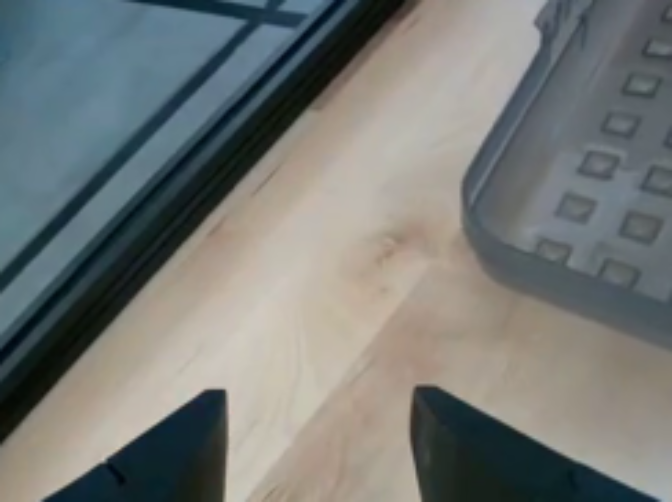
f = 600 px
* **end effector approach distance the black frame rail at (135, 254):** 5.0 inches
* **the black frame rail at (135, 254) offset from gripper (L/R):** 2.4 inches to the left
